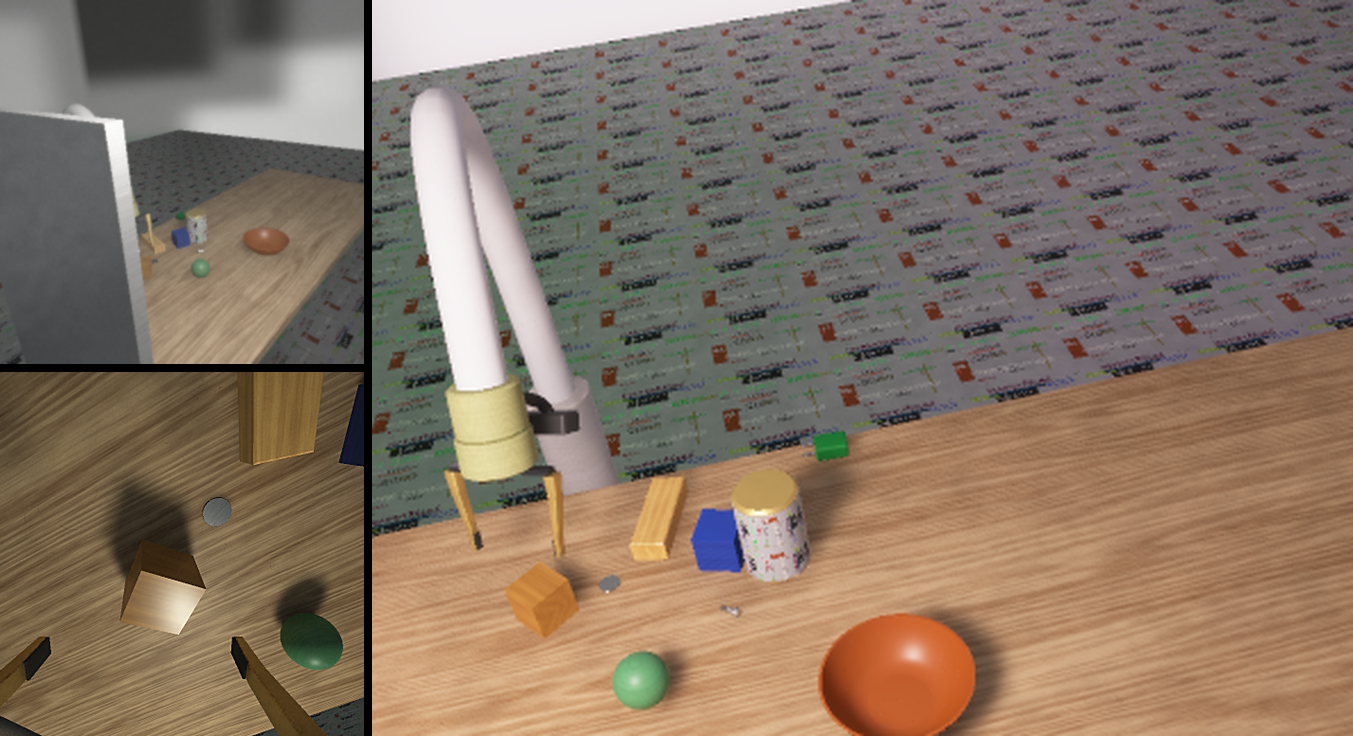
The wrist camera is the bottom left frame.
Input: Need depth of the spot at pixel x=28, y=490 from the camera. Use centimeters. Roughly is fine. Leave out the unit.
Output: 15
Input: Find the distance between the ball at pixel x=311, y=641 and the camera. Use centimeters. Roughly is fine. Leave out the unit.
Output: 21
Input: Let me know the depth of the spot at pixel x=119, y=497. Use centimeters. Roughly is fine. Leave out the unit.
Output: 16
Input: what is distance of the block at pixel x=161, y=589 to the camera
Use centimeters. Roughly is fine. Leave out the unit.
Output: 15
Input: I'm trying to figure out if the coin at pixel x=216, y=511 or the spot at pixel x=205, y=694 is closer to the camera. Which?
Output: coin at pixel x=216, y=511
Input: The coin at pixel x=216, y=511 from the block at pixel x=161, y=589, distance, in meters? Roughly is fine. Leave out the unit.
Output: 0.08
